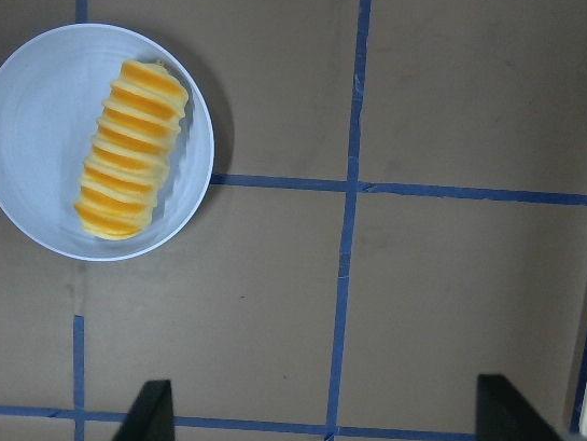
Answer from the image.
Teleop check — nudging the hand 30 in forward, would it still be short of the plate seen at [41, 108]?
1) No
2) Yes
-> 1)
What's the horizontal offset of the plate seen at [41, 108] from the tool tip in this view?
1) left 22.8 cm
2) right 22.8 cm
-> 1)
